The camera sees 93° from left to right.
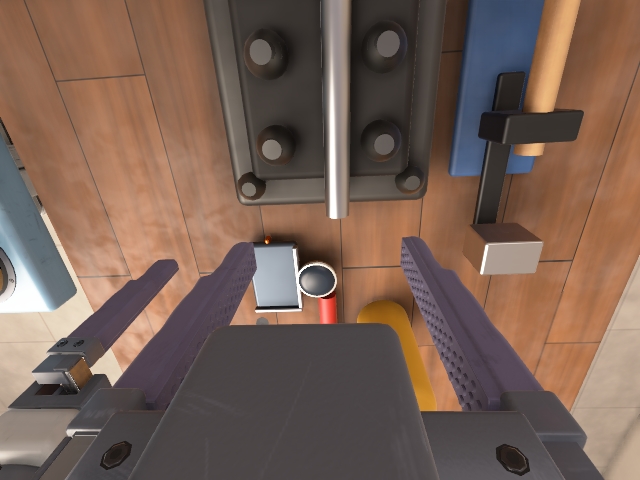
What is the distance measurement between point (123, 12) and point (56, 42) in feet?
0.239

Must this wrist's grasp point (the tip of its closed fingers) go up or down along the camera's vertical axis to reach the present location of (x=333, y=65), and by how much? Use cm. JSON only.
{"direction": "up", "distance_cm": 12.1}

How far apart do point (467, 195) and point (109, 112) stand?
0.379 m

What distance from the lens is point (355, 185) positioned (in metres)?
0.273

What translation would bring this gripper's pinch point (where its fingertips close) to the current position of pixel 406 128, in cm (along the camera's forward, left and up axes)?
(6.3, -6.2, 9.2)

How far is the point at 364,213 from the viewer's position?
1.113ft

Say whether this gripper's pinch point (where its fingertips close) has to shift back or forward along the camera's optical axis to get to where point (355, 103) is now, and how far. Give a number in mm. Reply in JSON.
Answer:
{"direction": "forward", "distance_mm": 56}

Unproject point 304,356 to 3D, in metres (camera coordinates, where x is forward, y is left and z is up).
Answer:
(0.043, 0.002, -0.017)

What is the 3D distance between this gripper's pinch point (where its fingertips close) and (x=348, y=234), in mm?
185

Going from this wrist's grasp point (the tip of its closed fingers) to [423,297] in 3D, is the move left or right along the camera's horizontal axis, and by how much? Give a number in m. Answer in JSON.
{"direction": "right", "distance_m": 0.038}

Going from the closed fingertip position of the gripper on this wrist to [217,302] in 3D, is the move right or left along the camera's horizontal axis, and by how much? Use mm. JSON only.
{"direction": "left", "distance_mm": 43}

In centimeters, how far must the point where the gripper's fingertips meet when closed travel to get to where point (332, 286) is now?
18.6

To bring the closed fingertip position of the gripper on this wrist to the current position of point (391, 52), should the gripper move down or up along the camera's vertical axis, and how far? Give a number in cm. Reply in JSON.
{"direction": "up", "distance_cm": 12.4}

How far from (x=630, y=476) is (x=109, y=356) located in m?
2.978

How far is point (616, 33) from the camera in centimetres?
26.0

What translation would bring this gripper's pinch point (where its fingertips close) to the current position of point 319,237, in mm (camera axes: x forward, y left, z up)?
(186, 5, 10)

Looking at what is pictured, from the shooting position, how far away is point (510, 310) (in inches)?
15.31

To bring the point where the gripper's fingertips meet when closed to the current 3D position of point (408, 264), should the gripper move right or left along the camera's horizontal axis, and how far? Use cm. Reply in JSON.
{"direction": "right", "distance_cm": 3.9}

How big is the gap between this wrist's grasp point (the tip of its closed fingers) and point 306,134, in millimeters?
112

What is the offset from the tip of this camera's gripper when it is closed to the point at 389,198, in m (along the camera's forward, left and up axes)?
(0.110, -0.060, 0.046)
